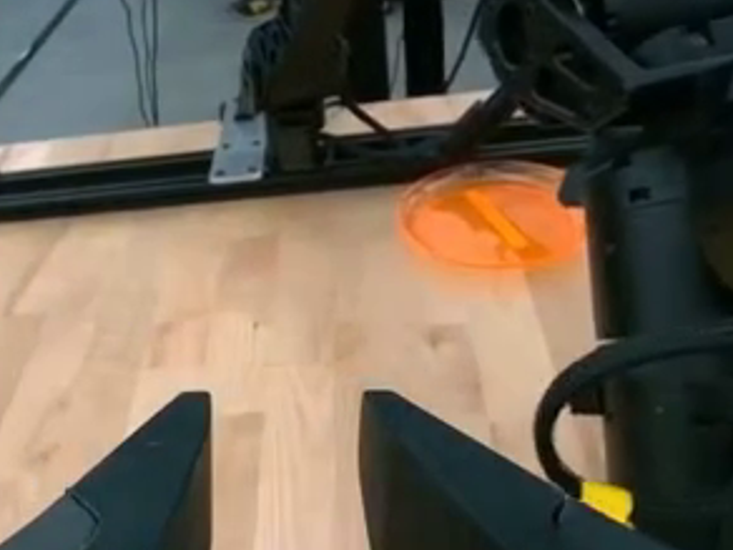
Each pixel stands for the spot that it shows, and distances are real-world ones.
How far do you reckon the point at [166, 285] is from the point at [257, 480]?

Best guess: 9.2 inches.

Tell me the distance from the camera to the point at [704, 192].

It's roughly 8.7 inches from the lens.

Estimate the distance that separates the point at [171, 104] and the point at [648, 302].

That's roughly 122.5 inches.

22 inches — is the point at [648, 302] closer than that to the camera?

Yes.

